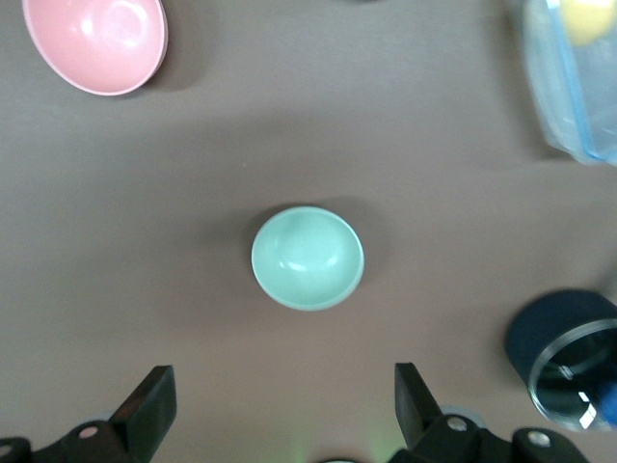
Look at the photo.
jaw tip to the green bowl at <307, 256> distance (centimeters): 34
